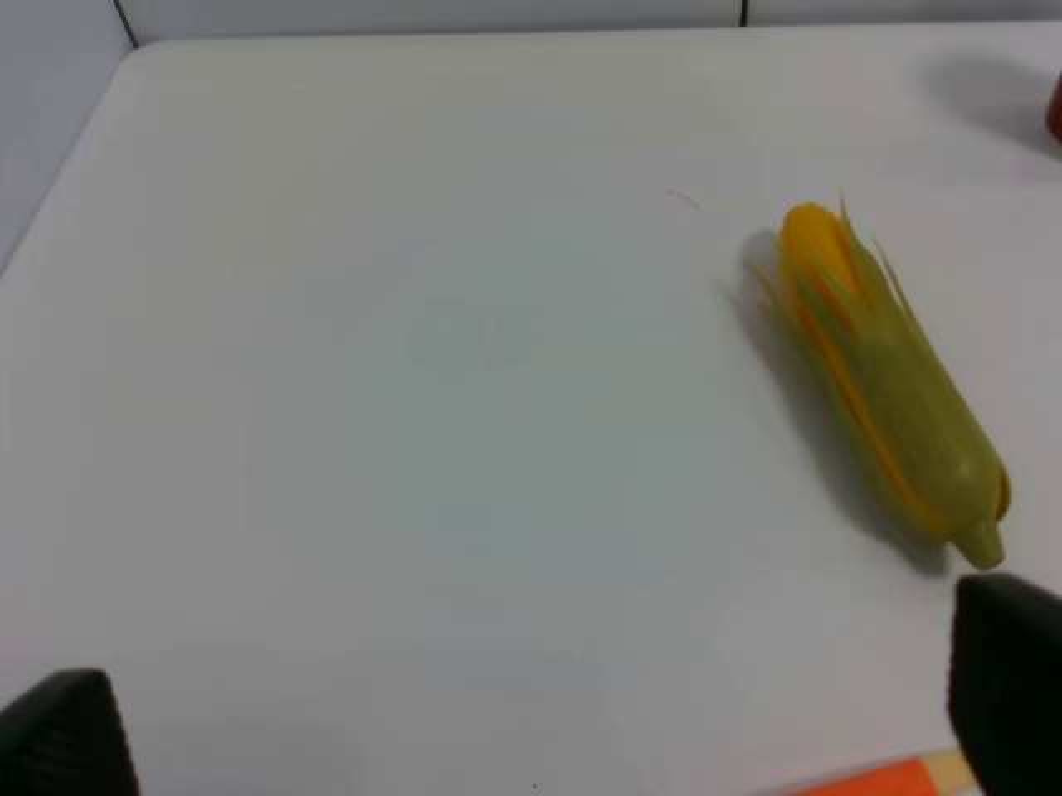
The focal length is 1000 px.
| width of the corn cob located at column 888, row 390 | 4.8 cm |
